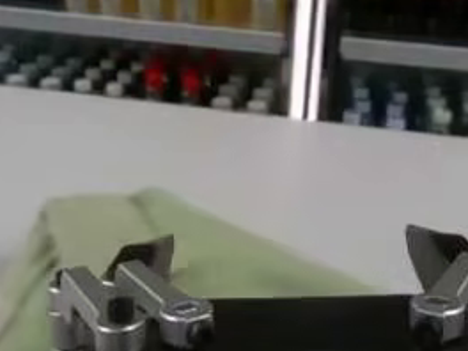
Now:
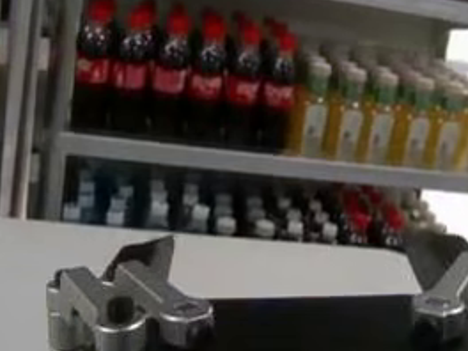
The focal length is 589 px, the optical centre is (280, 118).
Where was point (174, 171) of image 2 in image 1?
[453, 76]
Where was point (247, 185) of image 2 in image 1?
out of view
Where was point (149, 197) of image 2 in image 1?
[428, 104]
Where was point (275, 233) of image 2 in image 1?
out of view
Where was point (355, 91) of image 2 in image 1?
out of view
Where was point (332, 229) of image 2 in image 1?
out of view
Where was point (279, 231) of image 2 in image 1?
out of view
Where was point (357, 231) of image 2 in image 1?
out of view
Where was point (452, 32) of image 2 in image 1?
out of view
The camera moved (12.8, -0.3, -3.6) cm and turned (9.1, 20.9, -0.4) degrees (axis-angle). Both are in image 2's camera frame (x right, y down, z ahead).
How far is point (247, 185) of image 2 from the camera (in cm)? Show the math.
Match in image 1: out of view, so can't triangulate
Estimated depth: about 139.3 cm
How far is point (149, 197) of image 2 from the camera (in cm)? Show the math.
Match in image 1: (428, 104)
Lens distortion: small
Corrected for the turn = (428, 104) rotated by (-9.1, -20.9, 0.4) degrees = (209, 199)
Disparity in x = 209 - 149 = 60 px
Pixels from centre = 209 - 280 = -71 px
Depth = (focal length * move right - pixels from centre * move ahead) / disparity = (589 * 12.8 - (-71) * (-3.6)) / 60 = (7539.2 - 255.6) / 60 = 7283.6 / 60 = 121.4 cm
